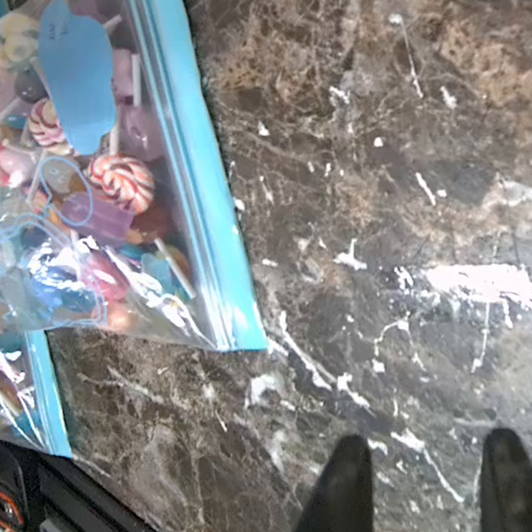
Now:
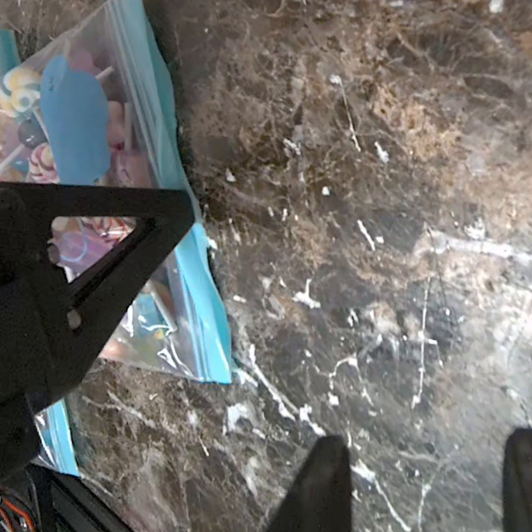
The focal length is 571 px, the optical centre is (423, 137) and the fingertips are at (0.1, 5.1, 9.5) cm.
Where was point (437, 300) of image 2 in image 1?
[508, 256]
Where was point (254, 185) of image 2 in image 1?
[292, 138]
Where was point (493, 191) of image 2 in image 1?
out of view
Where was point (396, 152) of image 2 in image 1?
[466, 96]
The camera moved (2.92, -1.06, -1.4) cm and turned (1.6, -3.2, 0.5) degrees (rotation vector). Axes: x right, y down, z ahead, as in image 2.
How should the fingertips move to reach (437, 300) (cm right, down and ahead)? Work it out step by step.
Same point in image 1: (508, 256)
Lens distortion: small
Without the rotation = (508, 256) rotated by (-1.6, 3.2, -0.5) degrees = (543, 273)
Parallax in x = 543 - 437 = 106 px
Pixels from centre = 543 - 423 = 120 px
Depth = (focal length · move right - pixels from centre · move ahead) / parallax = (571 · 2.92 - 120 · (-1.4)) / 106 = (1667.32 - (-168)) / 106 = 1835.32 / 106 = 17.3 cm
Right of the camera ≈ 0.4 cm
Down from the camera ≈ 4.6 cm
Offset = (right, down, depth) - fingertips = (0.4, 4.6, 17.3) - (0.1, 5.1, 9.5) = (0.3, -0.5, 7.8) cm
Between the fingers? no
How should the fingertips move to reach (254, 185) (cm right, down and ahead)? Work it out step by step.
Same point in image 1: (292, 138)
Lens distortion: small
Without the rotation = (292, 138) rotated by (-1.6, 3.2, -0.5) degrees = (325, 155)
Parallax in x = 325 - 254 = 71 px
Pixels from centre = 325 - 423 = -98 px
Depth = (focal length · move right - pixels from centre · move ahead) / parallax = (571 · 2.92 - (-98) · (-1.4)) / 71 = (1667.32 - 137.2) / 71 = 1530.12 / 71 = 21.6 cm
Right of the camera = (x - centre x) · depth / focal length = (254 - 423) · 21.6 / 571 = -6.4 cm
Down from the camera = (y - centre y) · depth / focal length = (185 - 137) · 21.6 / 571 = 1.8 cm
Offset = (right, down, depth) - fingertips = (-6.4, 1.8, 21.6) - (0.1, 5.1, 9.5) = (-6.5, -3.3, 12.1) cm
Between the fingers? no
